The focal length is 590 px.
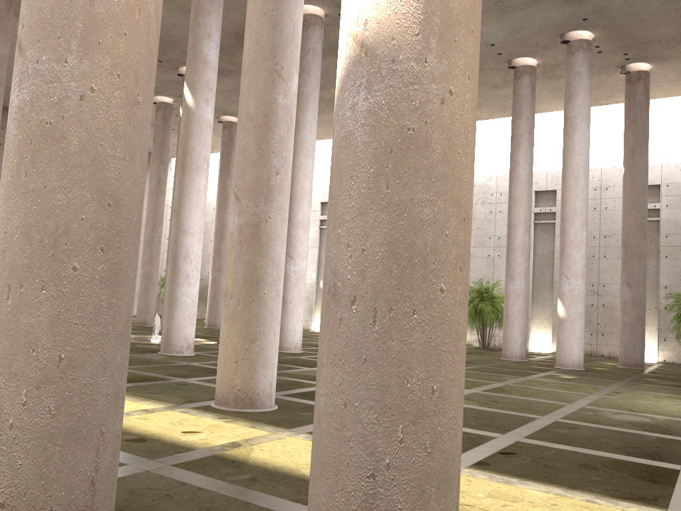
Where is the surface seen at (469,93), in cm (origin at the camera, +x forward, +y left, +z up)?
(310, -68, 85)

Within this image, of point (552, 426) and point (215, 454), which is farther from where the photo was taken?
point (552, 426)

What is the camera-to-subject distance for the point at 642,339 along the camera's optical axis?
64.8 feet

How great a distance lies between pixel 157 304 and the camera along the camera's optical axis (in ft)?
126

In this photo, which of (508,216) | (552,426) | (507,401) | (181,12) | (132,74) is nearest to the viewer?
(132,74)

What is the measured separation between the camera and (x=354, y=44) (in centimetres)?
312

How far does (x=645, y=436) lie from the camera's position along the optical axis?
24.9 ft

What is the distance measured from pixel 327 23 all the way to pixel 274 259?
13577 millimetres

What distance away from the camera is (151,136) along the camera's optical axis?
34.1m

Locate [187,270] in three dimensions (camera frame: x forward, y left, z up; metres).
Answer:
(14.40, 3.73, -0.37)

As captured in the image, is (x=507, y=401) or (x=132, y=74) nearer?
(x=132, y=74)

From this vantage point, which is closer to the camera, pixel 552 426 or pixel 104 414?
pixel 104 414

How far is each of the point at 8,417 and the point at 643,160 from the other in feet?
70.3

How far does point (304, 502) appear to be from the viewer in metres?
4.21

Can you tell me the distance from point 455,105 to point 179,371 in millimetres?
9369

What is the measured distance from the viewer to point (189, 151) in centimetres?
1461

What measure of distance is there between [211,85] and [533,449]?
11951 mm

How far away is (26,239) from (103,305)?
0.53 metres

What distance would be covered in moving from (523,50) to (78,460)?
20.2m

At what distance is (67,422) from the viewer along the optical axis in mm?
3170

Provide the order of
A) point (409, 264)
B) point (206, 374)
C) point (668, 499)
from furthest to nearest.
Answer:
point (206, 374)
point (668, 499)
point (409, 264)

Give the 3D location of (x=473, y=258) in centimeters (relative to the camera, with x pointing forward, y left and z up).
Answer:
(2867, -645, -15)

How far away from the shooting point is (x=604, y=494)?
4879 millimetres
